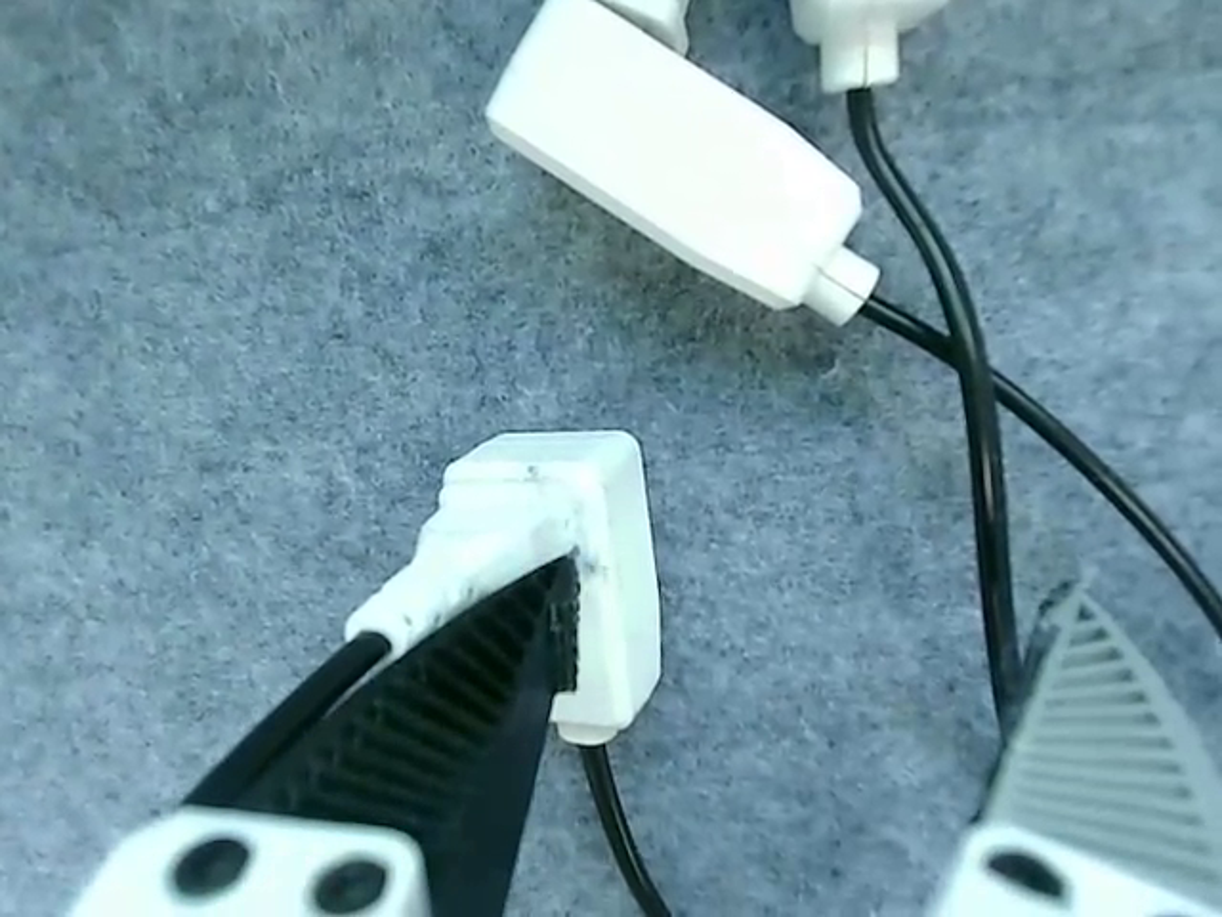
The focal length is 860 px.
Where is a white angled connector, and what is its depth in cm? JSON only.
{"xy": [701, 170], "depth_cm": 10.7}
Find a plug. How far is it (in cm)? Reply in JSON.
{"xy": [854, 33], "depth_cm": 10.5}
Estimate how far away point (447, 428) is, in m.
0.155
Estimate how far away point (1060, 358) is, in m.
0.133
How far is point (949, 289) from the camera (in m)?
0.114
